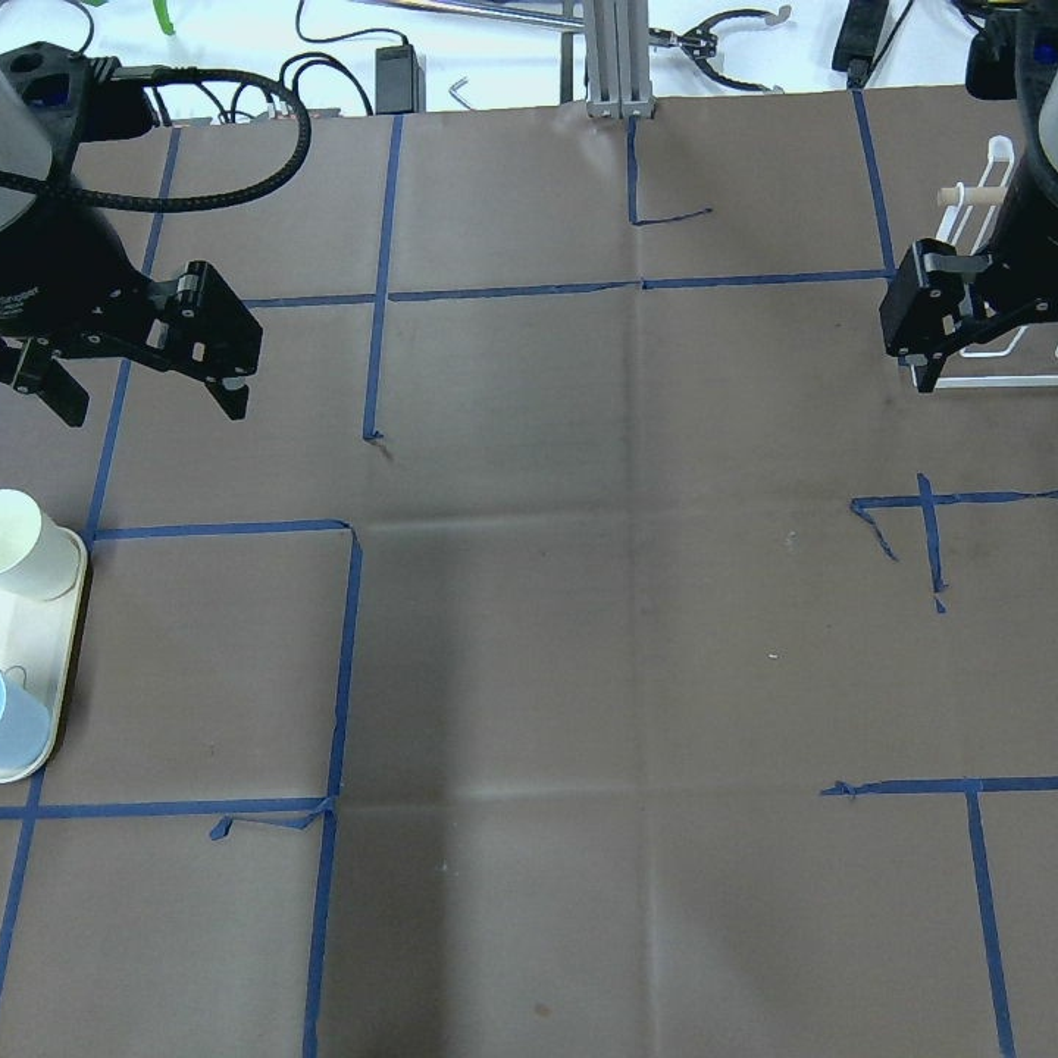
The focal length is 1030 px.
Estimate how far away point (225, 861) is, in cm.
78.1
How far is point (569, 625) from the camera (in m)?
0.84
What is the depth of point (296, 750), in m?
0.82
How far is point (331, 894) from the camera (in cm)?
76.8
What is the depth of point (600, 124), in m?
1.06
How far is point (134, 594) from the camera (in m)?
0.88
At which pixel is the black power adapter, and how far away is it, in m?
(398, 71), 1.216 m
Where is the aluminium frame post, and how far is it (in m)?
(619, 85), 1.033 m
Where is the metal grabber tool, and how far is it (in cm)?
(700, 41), 120.4 cm
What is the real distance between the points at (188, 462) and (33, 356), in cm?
44.8
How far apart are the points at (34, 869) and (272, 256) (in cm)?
59.5
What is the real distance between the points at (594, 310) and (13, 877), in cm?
67.4
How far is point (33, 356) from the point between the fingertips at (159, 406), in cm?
8.0
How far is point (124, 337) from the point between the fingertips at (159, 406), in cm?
8.7
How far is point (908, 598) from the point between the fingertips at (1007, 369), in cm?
31.9
